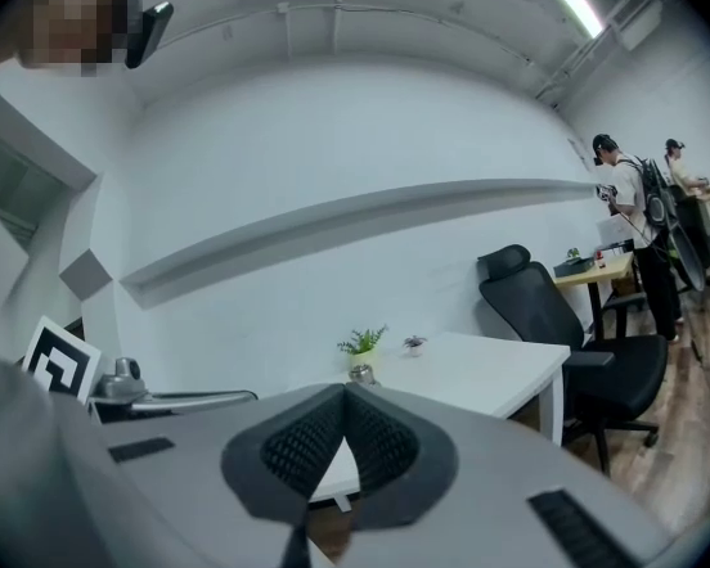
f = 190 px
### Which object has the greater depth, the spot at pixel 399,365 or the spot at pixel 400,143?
The spot at pixel 400,143

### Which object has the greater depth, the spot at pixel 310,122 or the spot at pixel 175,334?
The spot at pixel 310,122

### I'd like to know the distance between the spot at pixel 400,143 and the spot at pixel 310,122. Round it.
50cm

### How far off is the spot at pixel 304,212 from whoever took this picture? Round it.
80cm

